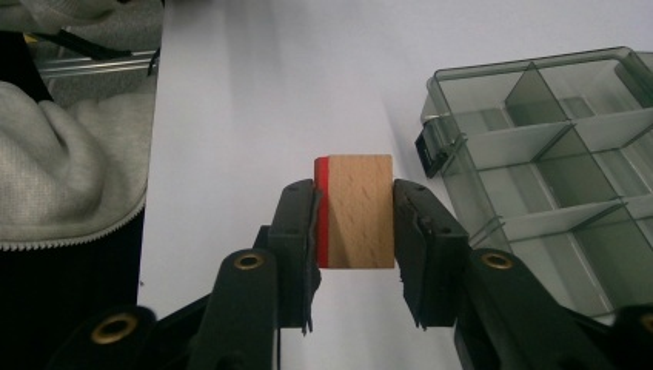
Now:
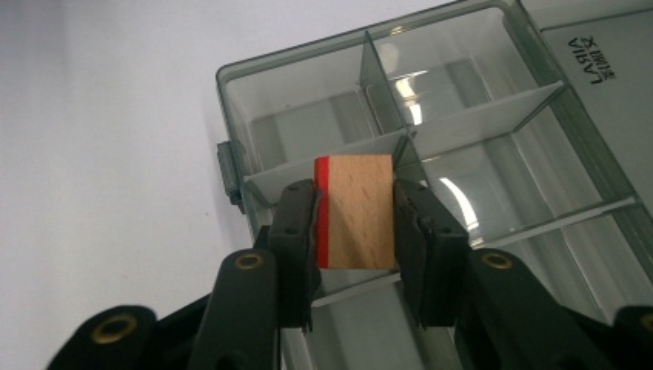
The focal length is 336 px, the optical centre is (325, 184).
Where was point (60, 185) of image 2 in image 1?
[279, 144]
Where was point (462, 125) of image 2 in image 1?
[599, 129]
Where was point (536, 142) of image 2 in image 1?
[640, 157]
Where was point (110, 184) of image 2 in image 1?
[317, 148]
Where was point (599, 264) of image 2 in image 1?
out of view
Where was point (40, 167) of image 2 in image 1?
[264, 130]
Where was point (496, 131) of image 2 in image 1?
[611, 144]
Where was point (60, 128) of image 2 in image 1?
[278, 107]
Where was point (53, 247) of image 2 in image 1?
[275, 185]
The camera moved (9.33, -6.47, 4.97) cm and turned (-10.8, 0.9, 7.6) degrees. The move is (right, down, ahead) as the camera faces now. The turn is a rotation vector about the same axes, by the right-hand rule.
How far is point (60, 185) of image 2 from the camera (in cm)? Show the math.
Same point in image 1: (279, 144)
Lens distortion: small
Without the rotation = (279, 144) rotated by (10.8, -0.9, -7.6) degrees = (262, 85)
Parallax in x = 262 − 60 = 202 px
Pixels from centre = 262 − 325 = -63 px
Depth = (focal length × move right − pixels from centre × move ahead) ÷ parallax = (336 × 9.33 − (-63) × 4.97) ÷ 202 = (3134.88 − (-313.11)) ÷ 202 = 3447.99 ÷ 202 = 17.1 cm
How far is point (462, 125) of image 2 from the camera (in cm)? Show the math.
Same point in image 1: (599, 129)
Lens distortion: small
Without the rotation = (599, 129) rotated by (10.8, -0.9, -7.6) degrees = (592, 24)
Parallax in x = 592 − 462 = 130 px
Pixels from centre = 592 − 325 = 267 px
Depth = (focal length × move right − pixels from centre × move ahead) ÷ parallax = (336 × 9.33 − 267 × 4.97) ÷ 130 = (3134.88 − 1326.99) ÷ 130 = 1807.89 ÷ 130 = 13.9 cm
